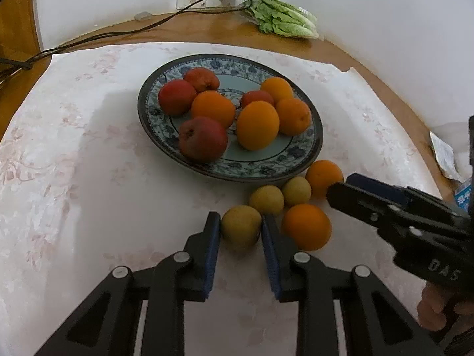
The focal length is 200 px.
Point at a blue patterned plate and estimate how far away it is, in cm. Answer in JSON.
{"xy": [288, 156], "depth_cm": 17.0}
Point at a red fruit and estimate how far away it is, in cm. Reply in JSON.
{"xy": [203, 139], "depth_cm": 12.4}
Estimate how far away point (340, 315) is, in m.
0.108
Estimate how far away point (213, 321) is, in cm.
9.4
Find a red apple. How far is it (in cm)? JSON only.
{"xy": [203, 79], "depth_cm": 16.6}
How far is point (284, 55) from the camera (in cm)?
31.0
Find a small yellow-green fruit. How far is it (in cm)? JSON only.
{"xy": [268, 199], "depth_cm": 12.9}
